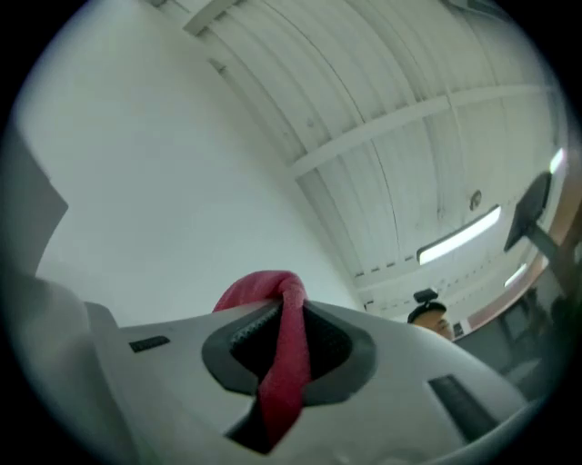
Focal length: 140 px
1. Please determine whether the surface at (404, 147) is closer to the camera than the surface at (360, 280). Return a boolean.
true
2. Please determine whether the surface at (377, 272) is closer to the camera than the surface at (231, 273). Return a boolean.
false
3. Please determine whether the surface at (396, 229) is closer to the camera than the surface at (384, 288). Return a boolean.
true
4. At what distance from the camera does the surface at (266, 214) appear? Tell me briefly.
It's roughly 0.53 m from the lens.
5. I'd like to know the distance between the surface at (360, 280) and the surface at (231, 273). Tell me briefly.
The distance is about 1.93 m.
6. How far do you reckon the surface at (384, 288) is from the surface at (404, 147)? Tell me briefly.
~1.94 m
